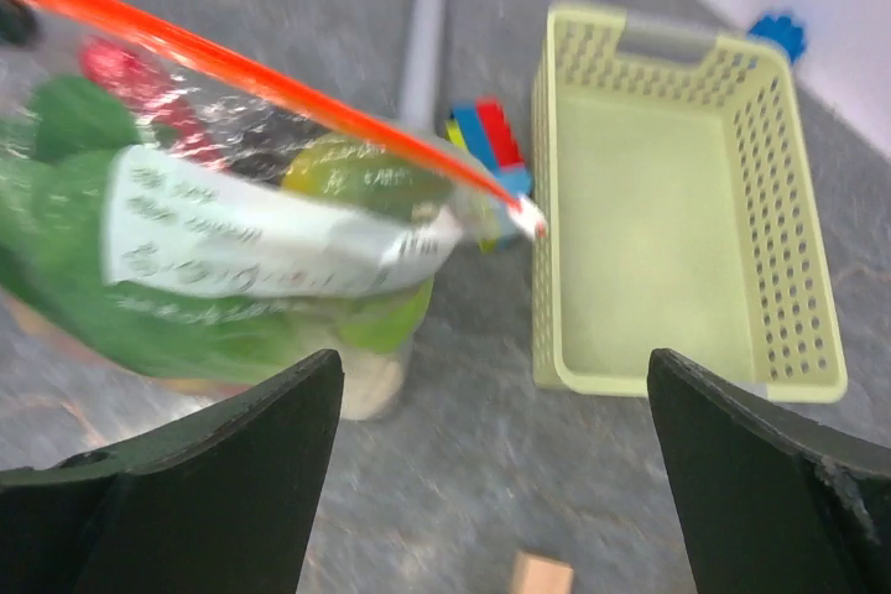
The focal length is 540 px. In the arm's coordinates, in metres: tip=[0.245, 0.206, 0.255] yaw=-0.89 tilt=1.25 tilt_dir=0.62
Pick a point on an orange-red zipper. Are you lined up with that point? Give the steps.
Orange-red zipper: at (410, 147)
Going straight down, the gripper lands at: (430, 442)
Gap right in the picture ≈ -0.027 m
Gap up in the picture ≈ 0.079 m
Picture right, in the arm's axes = (cos(yaw), sin(yaw)) = (cos(-0.89), sin(-0.89)) = (0.629, -0.777)
Picture up, in the arm's axes = (-sin(yaw), cos(yaw)) = (0.777, 0.629)
Move = gap right * picture right + gap up * picture up = -0.027 * (0.629, -0.777) + 0.079 * (0.777, 0.629) = (0.044, 0.071) m
New position = tip + move = (0.245, 0.206) + (0.044, 0.071) = (0.289, 0.277) m
Distance to move = sqrt(0.044^2 + 0.071^2) = 0.084 m
Lined up (within 0.02 m)? 0.084 >= 0.02, so no
